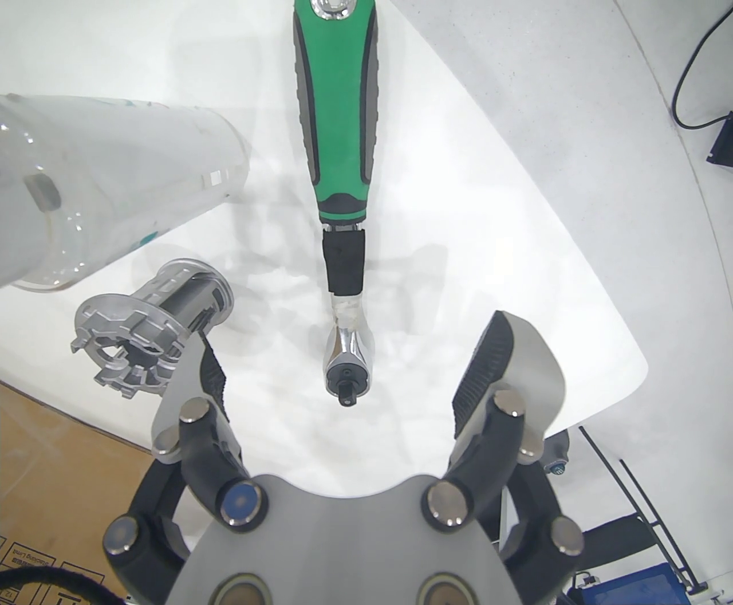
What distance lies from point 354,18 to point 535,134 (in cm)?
72.5

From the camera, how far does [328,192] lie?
0.107 m

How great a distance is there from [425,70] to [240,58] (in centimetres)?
7.3

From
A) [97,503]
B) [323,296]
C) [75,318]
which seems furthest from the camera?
[97,503]

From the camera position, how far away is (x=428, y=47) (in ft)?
0.322

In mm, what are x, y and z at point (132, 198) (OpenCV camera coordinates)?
(-51, -24, 61)

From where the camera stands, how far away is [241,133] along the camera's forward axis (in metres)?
0.116

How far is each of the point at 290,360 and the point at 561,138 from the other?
778 millimetres

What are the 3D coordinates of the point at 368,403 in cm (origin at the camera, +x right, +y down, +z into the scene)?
(1.0, 8.0, 21.6)

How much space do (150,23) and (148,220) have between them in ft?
0.309

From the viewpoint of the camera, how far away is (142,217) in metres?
0.066

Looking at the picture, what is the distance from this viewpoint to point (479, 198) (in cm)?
12.9

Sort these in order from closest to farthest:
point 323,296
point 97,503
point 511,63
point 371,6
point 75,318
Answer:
point 371,6
point 75,318
point 323,296
point 97,503
point 511,63

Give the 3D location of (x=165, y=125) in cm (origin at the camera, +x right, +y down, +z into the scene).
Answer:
(-5.3, -5.0, 7.4)

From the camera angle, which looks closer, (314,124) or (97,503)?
(314,124)

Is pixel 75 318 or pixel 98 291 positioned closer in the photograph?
pixel 75 318

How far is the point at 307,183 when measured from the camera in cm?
12.7

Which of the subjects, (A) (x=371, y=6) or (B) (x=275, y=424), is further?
(B) (x=275, y=424)

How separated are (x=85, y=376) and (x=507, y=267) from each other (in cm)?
31.2

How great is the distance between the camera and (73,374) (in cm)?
21.0

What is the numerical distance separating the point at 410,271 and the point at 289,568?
0.423 ft

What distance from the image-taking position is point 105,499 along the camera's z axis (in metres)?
0.223

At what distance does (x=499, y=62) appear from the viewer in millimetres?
538
